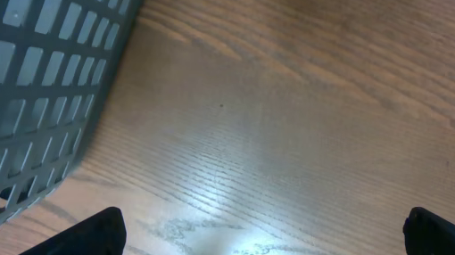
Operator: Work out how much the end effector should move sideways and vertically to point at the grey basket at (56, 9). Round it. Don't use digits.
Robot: Left: five inches, then up: two inches.
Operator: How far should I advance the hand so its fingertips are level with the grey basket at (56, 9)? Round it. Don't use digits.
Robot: Five inches.
